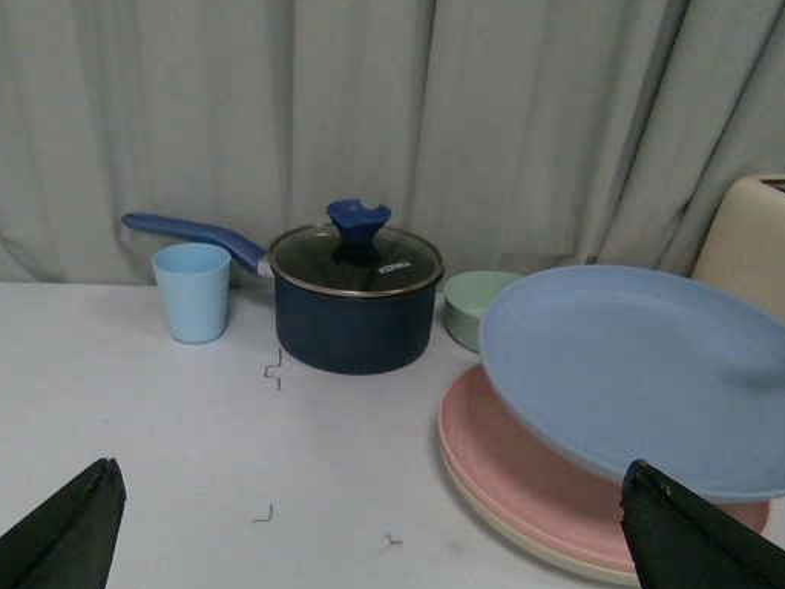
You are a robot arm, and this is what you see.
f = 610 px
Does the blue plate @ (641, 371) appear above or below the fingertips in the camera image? above
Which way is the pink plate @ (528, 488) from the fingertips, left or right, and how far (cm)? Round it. 15 cm to the right
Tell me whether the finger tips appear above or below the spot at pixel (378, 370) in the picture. below
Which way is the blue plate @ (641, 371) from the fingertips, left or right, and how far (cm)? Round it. 23 cm to the right
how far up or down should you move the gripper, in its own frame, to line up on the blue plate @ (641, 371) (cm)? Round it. 17 cm down
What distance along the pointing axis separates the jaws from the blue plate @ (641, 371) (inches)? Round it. 11 in
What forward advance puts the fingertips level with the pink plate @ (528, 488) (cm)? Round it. 24 cm
